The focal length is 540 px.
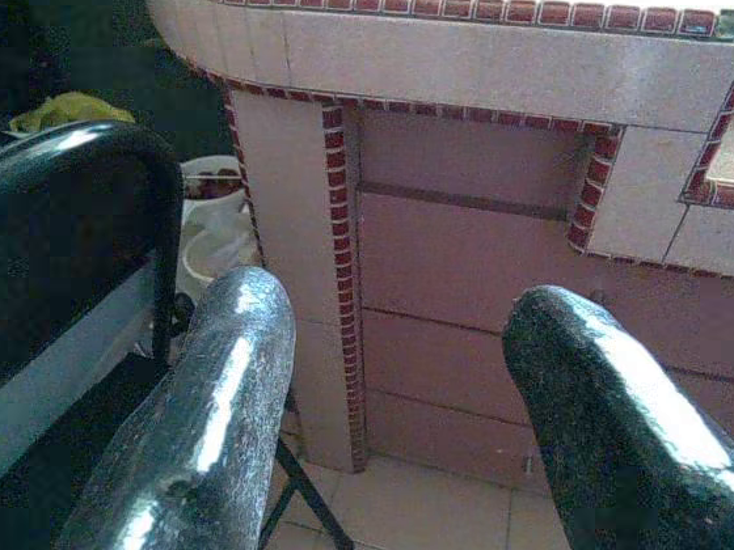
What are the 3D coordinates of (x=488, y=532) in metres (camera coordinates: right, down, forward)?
(0.193, 0.410, 0.839)

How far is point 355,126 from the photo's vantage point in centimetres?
49.0

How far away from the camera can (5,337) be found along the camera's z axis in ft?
1.208

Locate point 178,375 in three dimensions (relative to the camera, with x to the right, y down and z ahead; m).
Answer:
(-0.024, 0.013, 0.067)

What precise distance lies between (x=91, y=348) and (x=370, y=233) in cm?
30.0

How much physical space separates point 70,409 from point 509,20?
21.65 inches

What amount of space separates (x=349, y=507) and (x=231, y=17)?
751 millimetres

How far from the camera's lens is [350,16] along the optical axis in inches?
14.16

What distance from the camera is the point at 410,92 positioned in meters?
0.383

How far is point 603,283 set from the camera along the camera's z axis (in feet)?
1.660

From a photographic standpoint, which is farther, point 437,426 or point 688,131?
point 437,426

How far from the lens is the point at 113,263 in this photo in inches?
17.55

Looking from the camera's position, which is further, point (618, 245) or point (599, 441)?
point (618, 245)

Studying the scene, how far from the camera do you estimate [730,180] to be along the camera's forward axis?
36.7 centimetres

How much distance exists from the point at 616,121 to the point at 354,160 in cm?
24.2

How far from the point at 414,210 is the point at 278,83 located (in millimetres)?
186

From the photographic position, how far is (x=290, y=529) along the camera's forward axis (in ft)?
2.794

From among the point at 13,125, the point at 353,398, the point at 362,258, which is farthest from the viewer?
the point at 13,125

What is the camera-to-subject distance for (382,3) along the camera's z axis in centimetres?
35.3

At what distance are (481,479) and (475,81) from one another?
2.373ft

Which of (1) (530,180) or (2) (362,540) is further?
(2) (362,540)

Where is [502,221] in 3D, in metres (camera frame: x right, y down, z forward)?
(0.128, -0.050, 0.501)

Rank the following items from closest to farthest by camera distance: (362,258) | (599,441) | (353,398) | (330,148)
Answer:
(599,441)
(330,148)
(362,258)
(353,398)
